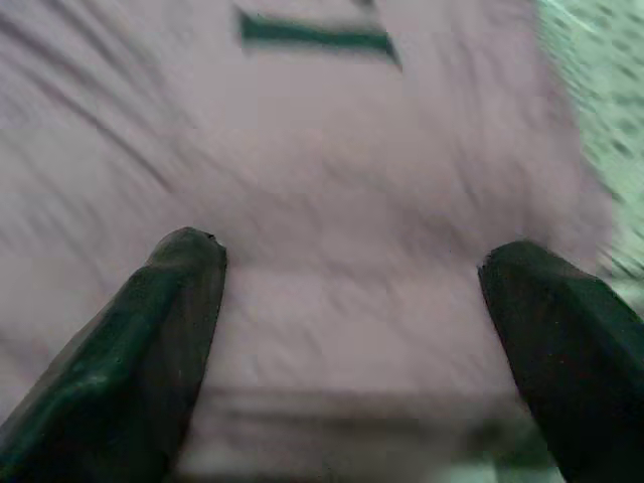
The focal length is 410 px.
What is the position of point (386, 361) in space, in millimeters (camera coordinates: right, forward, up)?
(14, 91, -27)

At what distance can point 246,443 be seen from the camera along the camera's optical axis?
0.276 ft

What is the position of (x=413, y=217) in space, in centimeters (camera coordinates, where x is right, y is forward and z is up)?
(2.2, 10.2, 0.5)

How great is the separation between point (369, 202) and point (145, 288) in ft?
0.18

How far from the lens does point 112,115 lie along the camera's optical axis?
0.337 ft

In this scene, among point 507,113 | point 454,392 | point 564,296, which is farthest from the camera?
point 507,113

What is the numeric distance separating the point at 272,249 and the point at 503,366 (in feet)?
0.19

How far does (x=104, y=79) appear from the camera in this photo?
4.10 inches

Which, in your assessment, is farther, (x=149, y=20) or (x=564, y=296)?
(x=149, y=20)

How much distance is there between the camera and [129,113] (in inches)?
4.05

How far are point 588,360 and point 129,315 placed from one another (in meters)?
0.07

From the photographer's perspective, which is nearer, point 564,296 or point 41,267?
point 564,296

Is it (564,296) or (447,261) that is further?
(447,261)

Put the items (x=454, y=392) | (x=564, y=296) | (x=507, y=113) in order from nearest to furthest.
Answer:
(x=564, y=296)
(x=454, y=392)
(x=507, y=113)

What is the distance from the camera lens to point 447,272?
100 millimetres

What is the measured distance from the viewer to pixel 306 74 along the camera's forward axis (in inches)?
4.17

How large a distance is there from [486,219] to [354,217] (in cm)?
3.3

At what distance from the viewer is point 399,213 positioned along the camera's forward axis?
0.335 feet

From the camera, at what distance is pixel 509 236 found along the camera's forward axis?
105 mm

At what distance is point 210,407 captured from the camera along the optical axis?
83 mm

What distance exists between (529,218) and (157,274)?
0.09m

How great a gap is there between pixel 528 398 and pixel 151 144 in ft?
0.33

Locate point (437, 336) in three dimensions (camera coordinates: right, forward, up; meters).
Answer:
(0.026, 0.093, -0.022)
